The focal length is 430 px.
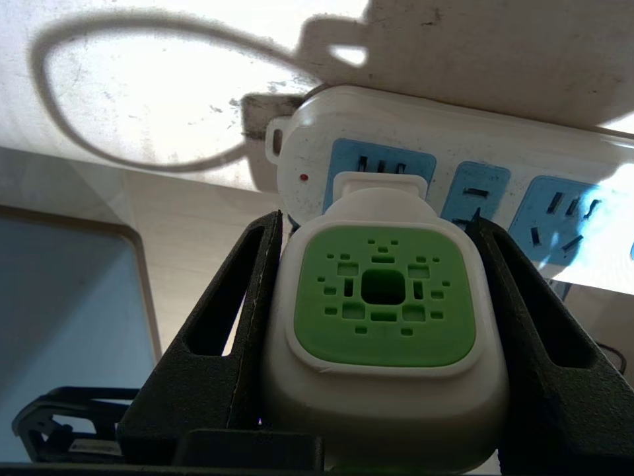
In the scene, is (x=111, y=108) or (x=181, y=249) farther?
(x=181, y=249)

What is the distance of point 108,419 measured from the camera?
34.6 centimetres

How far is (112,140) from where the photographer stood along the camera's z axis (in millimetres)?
201

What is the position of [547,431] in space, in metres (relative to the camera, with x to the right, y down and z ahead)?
(0.034, 0.029, 0.063)

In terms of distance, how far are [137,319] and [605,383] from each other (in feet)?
4.56

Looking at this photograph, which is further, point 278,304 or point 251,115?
point 251,115

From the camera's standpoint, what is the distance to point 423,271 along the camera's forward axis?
0.277 ft

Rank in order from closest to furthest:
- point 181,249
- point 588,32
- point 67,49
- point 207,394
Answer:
point 207,394 → point 588,32 → point 67,49 → point 181,249

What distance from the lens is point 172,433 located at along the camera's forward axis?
0.205 feet

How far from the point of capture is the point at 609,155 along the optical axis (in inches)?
5.48

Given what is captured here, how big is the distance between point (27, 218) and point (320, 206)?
1.28 metres

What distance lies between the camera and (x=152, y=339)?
4.722 ft

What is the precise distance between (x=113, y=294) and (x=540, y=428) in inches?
49.09

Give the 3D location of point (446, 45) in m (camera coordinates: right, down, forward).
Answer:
(0.044, -0.066, 0.147)

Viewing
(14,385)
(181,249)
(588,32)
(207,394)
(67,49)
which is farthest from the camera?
(181,249)

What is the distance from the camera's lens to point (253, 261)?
0.10 metres

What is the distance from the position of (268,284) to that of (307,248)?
1.2 centimetres

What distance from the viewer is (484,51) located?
146 millimetres

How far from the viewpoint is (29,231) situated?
3.781ft

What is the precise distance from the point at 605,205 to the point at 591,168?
1.6 cm

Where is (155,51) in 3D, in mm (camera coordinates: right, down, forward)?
(-61, -71, 169)

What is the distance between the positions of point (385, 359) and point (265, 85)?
0.13 metres

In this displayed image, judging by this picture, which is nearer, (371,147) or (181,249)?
(371,147)
